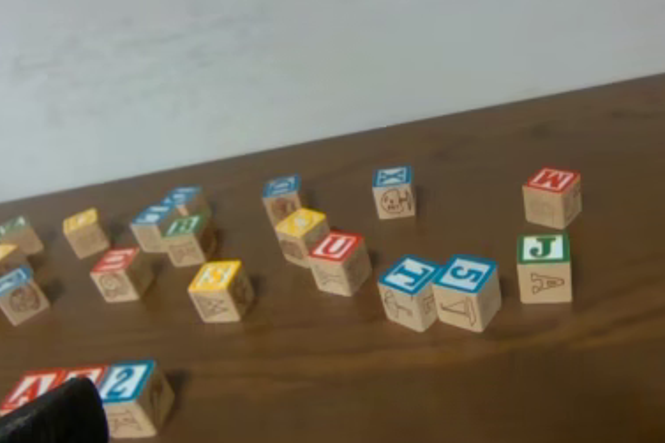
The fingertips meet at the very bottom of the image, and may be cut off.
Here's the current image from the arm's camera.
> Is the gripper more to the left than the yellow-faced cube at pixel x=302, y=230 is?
No
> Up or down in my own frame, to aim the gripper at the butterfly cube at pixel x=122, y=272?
Down
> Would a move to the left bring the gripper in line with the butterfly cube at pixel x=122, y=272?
Yes
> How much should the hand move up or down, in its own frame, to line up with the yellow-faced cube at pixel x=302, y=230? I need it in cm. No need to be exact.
11 cm down
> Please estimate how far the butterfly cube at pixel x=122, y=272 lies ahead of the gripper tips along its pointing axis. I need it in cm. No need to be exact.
30 cm
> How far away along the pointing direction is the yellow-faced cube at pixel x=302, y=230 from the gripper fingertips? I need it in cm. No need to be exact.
30 cm
